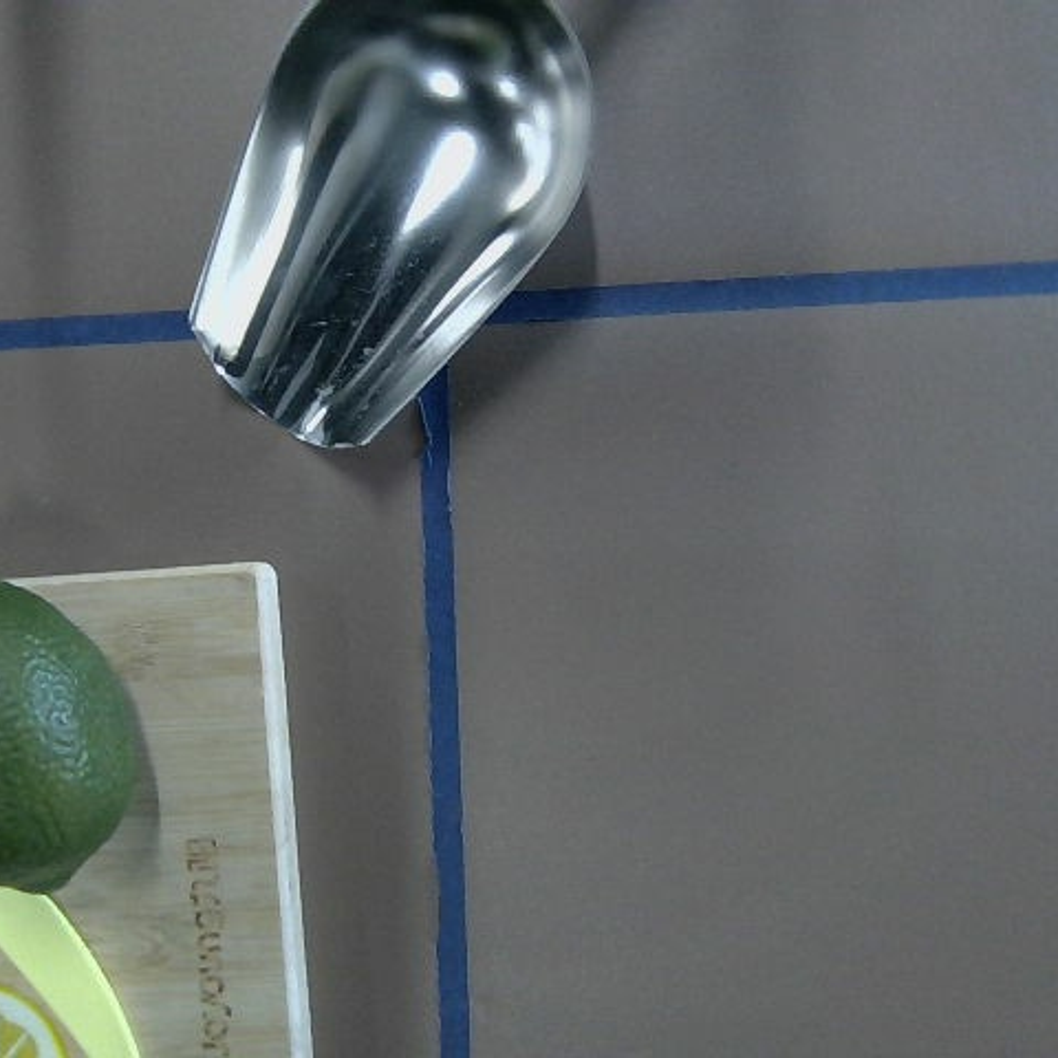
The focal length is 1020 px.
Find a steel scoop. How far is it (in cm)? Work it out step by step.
Position in the image: (413, 164)
Edge pixels: (243, 155), (535, 261)
Size in pixels = sqrt((535 - 243)^2 + (261 - 155)^2) = 311 px
True size ≈ 9.4 cm
Depth = focal length * true size / size in pixels = 1020 * 9.4 / 311 = 30.8 cm
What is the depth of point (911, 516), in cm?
32.2
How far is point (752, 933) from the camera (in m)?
0.328
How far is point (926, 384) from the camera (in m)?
0.321
